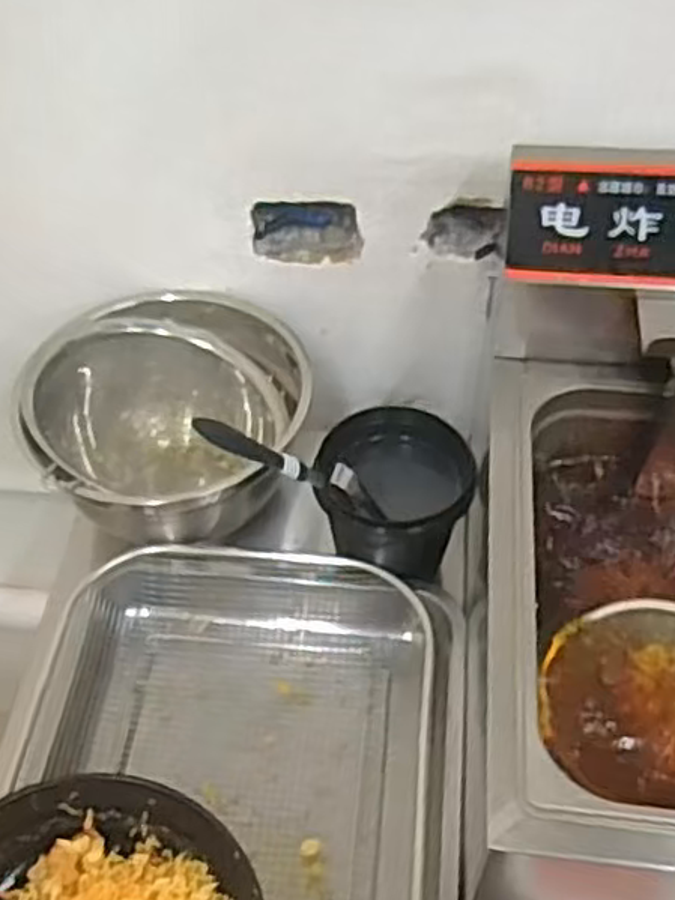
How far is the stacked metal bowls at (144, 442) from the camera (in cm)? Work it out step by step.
Opposite edges: (14, 409), (310, 409)
Actual size ≈ 24.1 cm
Size in the image = 310 - 14 = 296 px
Focal length ≈ 950 px
Distance from the camera = focal length · actual size / size in the image = 950 · 24.1 / 296 = 77.3 cm
